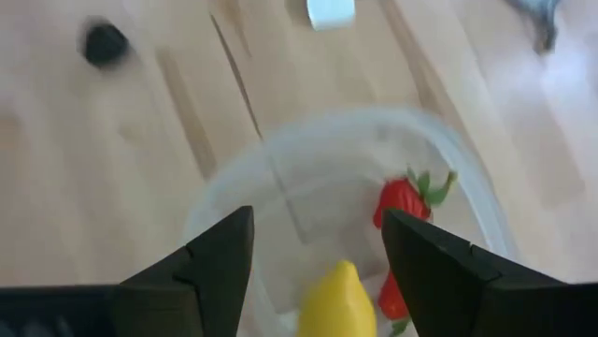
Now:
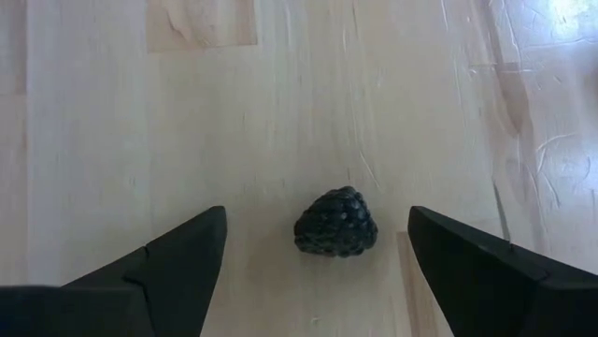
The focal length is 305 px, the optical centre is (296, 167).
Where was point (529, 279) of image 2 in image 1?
on the gripper
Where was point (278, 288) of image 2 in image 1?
[92, 95]
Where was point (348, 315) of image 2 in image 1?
[137, 101]
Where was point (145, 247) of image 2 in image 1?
on the gripper
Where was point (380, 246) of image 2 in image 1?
[149, 62]
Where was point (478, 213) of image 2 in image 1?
[206, 33]
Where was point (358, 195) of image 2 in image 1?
[110, 25]
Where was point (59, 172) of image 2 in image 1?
out of view
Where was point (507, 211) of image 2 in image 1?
[224, 28]
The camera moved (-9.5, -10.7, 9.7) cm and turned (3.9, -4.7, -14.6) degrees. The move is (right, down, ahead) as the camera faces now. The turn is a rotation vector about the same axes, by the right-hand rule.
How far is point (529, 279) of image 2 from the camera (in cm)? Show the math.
Match in image 1: it moves with the camera, so can't triangulate
Depth by eye ≈ 5.8 cm
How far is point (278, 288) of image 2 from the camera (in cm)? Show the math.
Match in image 1: (92, 95)
Lens distortion: small
Without the rotation = (92, 95) rotated by (-3.9, 4.7, 14.6) degrees = (150, 77)
Disparity in y = 77 − 288 = -211 px
Pixels from centre = 77 − 167 = -90 px
Depth = (focal length × move down − pixels from centre × move ahead) ÷ disparity = (305 × (-10.7) − (-90) × 9.7) ÷ (-211) = (-3263.5 − (-873)) ÷ (-211) = -2390.5 ÷ (-211) = 11.3 cm
